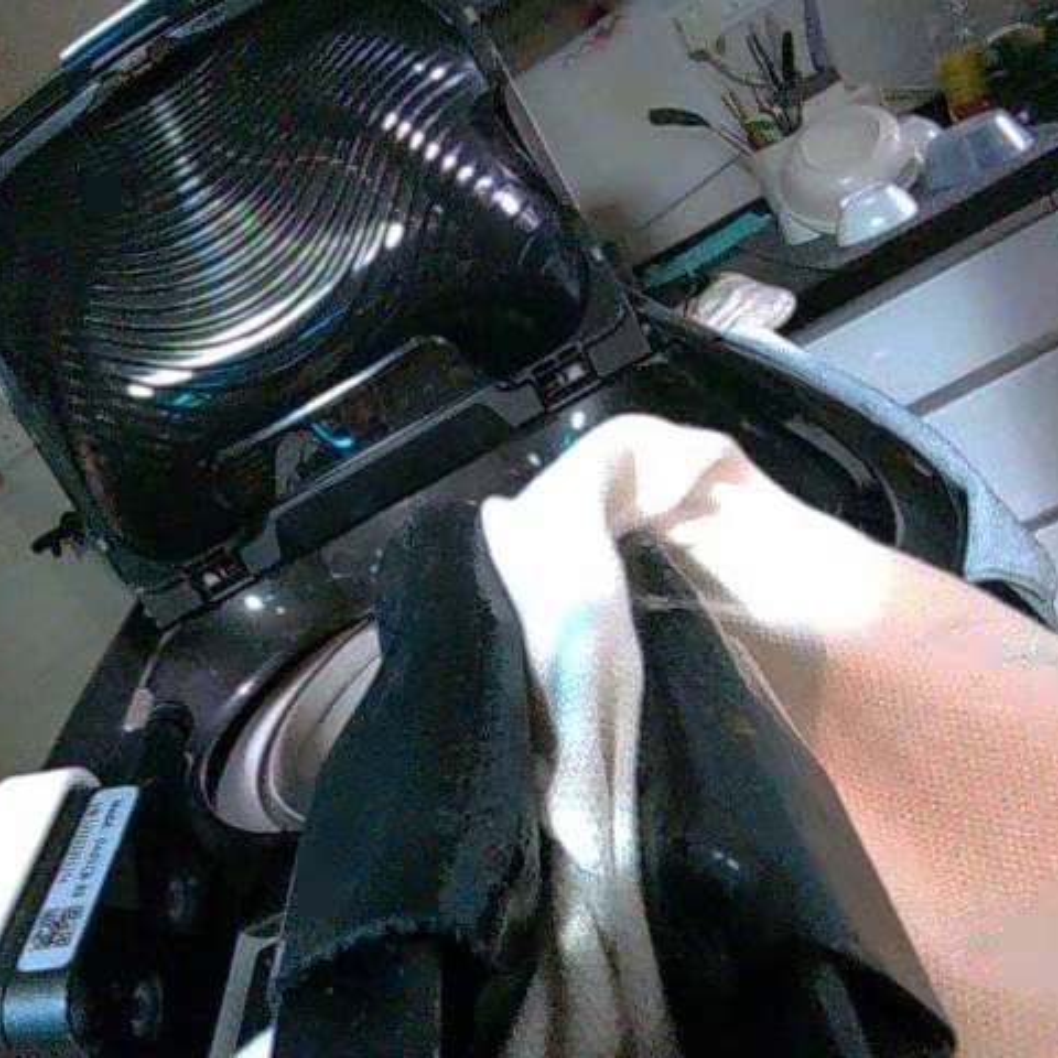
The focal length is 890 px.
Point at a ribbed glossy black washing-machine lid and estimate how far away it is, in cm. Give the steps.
Pixel: (265, 254)
Edges: (11, 401), (505, 119)
Size in the image = sqrt((505 - 11)^2 + (401 - 119)^2) = 569 px
Real size ≈ 45.3 cm
Distance = focal length * real size / size in the image = 890 * 45.3 / 569 = 70.9 cm
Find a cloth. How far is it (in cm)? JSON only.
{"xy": [999, 765], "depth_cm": 8.4}
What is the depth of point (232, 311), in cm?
68.0
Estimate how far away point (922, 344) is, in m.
1.038
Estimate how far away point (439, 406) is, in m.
0.729
